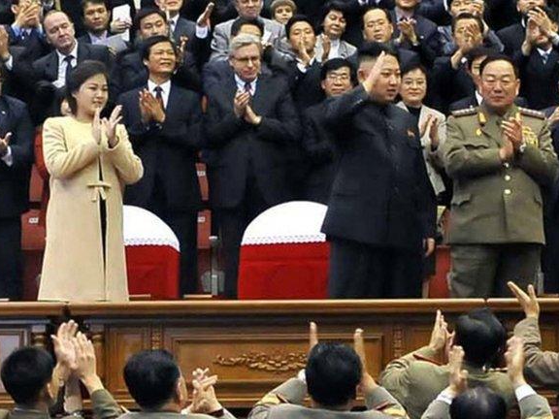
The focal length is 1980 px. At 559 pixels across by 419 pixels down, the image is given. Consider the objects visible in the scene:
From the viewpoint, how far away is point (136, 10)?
48.4ft

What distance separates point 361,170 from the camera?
10270mm

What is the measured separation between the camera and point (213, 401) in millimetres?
7456

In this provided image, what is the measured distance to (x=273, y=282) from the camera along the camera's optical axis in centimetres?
1090

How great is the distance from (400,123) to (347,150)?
0.33 meters

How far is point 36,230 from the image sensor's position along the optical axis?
13.1 metres

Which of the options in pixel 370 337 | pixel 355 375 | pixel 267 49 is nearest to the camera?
pixel 355 375

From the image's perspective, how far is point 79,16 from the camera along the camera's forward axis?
14718 mm

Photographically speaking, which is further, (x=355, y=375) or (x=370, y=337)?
(x=370, y=337)

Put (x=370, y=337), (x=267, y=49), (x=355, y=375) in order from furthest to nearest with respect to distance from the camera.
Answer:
(x=267, y=49), (x=370, y=337), (x=355, y=375)

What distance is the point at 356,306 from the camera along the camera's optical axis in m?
9.42

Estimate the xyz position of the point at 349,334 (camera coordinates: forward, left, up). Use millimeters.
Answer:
(9450, -335, -594)

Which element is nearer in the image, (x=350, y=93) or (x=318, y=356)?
(x=318, y=356)

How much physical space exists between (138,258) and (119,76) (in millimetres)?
2310

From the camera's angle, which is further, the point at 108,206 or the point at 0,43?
the point at 0,43

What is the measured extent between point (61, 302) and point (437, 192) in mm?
3584

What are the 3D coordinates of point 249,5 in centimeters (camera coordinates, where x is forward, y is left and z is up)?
(1385, 21, 143)

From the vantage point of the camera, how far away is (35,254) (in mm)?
12813

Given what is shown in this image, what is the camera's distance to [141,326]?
9.47m

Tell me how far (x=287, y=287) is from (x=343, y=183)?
2.64 feet

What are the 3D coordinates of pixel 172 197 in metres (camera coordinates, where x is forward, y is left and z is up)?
(12.46, 0.67, 0.08)

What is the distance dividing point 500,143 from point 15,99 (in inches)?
144

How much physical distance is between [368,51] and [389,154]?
0.63 meters
